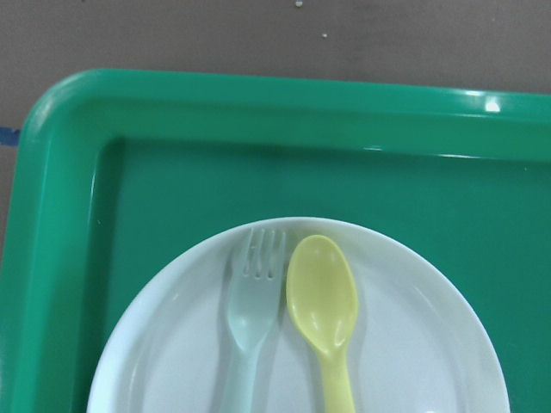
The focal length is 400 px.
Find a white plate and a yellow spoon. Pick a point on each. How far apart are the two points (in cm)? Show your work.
White plate: pixel (422, 354), depth ≈ 19.6 cm
Yellow spoon: pixel (322, 296), depth ≈ 19.0 cm
Difference in the image plane ≈ 5.8 cm
Depth difference = 19.6 − 19.0 = 0.6 cm
Distance = √(difference in the image plane² + depth difference²) = √(5.8² + 0.6²) = 5.8 cm
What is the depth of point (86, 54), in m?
0.218
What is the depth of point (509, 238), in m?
0.208
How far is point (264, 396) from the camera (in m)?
0.193
